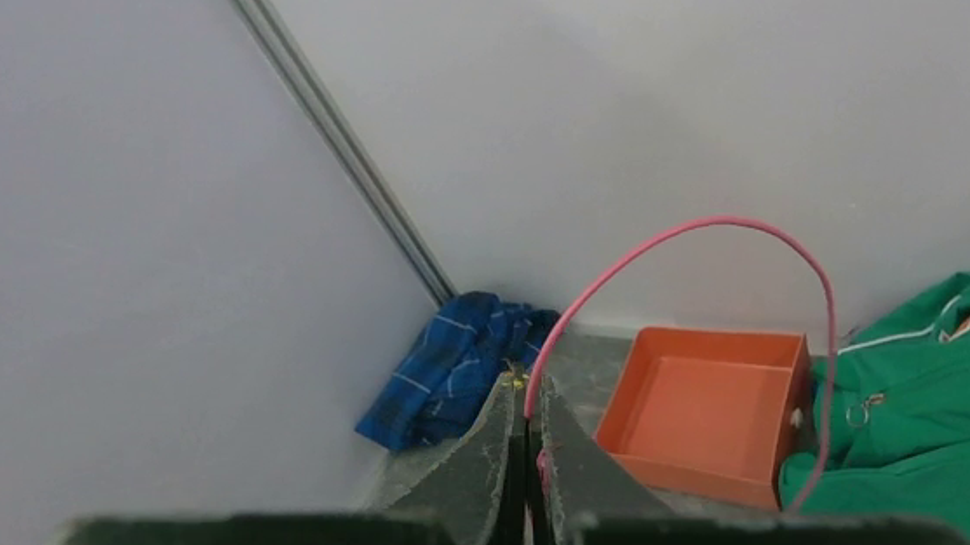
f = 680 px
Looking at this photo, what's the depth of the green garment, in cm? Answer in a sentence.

The depth is 53.8cm.

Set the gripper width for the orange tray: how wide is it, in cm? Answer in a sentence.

I'd put it at 20.5cm.

